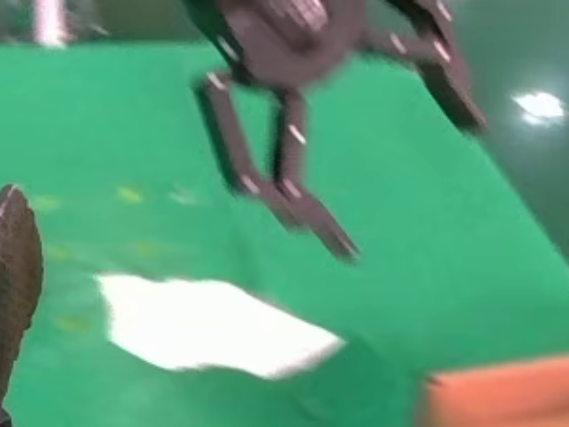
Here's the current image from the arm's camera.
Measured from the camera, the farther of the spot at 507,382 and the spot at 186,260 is the spot at 186,260.
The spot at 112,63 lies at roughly 83.0 centimetres from the camera.
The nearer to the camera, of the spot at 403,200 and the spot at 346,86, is the spot at 403,200.
